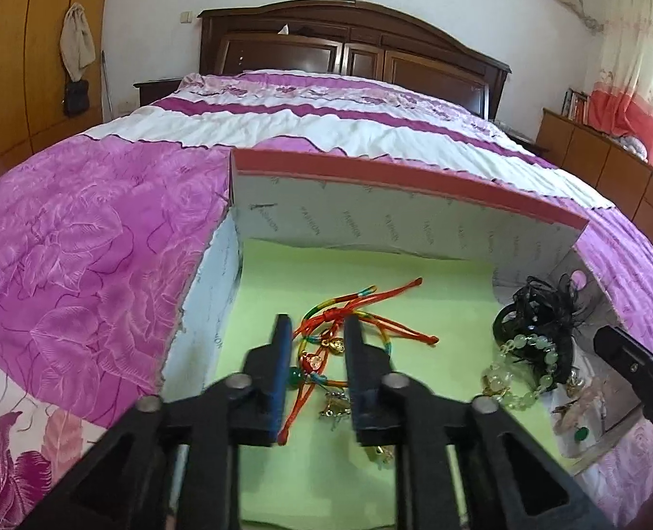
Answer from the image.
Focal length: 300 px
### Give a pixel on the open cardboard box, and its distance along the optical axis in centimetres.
<416, 214>, 17.8 centimeters

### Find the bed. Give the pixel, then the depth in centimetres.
<79, 244>, 16.6 centimeters

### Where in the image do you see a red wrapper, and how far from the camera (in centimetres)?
no red wrapper visible

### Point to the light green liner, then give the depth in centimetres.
<441, 282>, 20.8 centimeters

